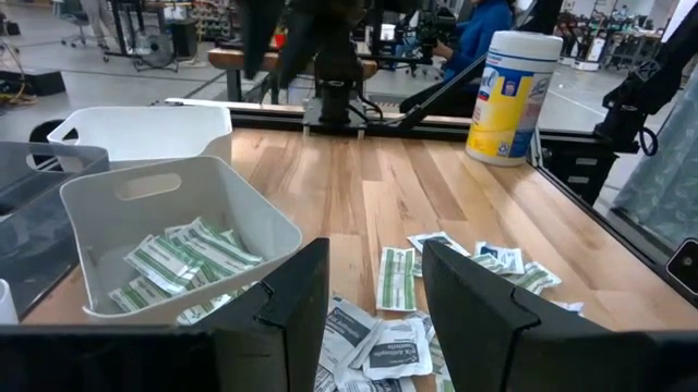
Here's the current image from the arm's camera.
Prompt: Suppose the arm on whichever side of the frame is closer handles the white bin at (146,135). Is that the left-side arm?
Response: yes

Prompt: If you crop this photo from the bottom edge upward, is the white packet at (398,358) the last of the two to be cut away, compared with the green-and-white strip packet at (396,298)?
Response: no

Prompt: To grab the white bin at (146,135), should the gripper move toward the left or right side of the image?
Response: left

